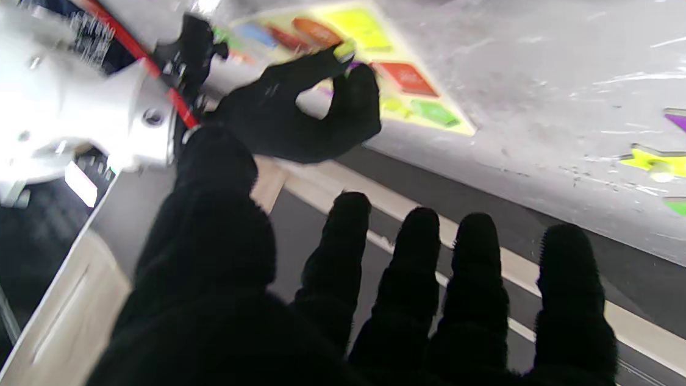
> What distance separates the spot at (63, 198) from the spot at (467, 321)? In inches, please. Tell me briefly.
~118.7 in
> camera to the spot at (467, 321) distance pls
In inches, please. Tell me briefly.
4.5 in or so.
> Let me know the depth of the spot at (513, 278). In inches, please. Tell me briefly.
Depth: 19.4 in.
> For the spot at (474, 143) and the spot at (510, 286), whose distance to the camera is larger? Answer in a sentence.
That would be the spot at (510, 286).
> In this photo, does the spot at (117, 107) lie less than 4.6 in from the point the shot was taken from? Return a boolean.
false
> How far away does the spot at (63, 198) sit from the point where this was shot? In inches, please. Answer in a sentence.
The depth is 93.6 in.
> Depth estimate for the spot at (556, 120), please. In inches, please. Answer in a sentence.
It's roughly 8.3 in from the lens.
